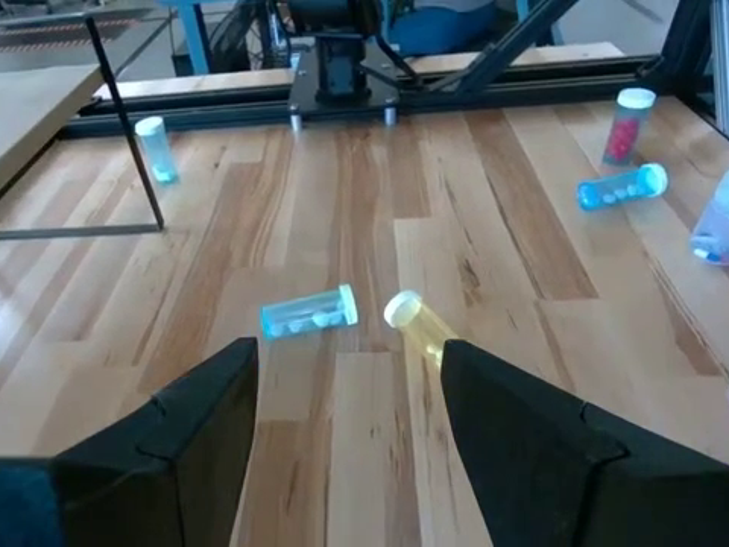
With col = int(2 * x / width), which index would the white cap at (x=637, y=98) get, column 1 or column 0? -> column 1
In image pixels, stepping by dx = x of the yellow bottle at (x=424, y=328) minus x of the light blue bottle at (x=643, y=183) moves you which way, right or left? -> left
If a sheet slid horizontally across the camera's lens and covered the yellow bottle at (x=424, y=328) before the white cap at (x=637, y=98), which side did it come in from, left or right? -> left
If something struck the light blue bottle at (x=643, y=183) on its left as seen in the photo, would the light blue bottle at (x=643, y=183) move toward the middle or the edge of the frame? -> the edge
Reading the photo as a north-up map, which of the yellow bottle at (x=424, y=328) or the light blue bottle at (x=643, y=183) would you reach first when walking in from its northern edge? -> the light blue bottle
